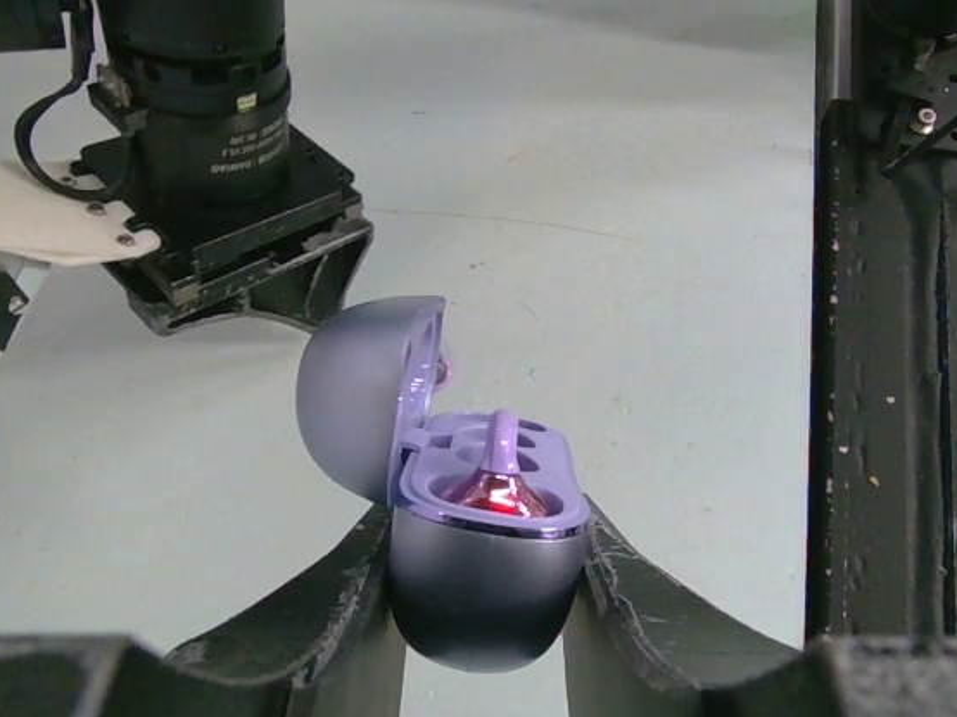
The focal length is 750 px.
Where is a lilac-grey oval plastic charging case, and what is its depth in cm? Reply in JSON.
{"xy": [481, 565], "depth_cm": 10.0}
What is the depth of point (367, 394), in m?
0.11
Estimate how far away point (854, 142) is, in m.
0.43
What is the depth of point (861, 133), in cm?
42.7
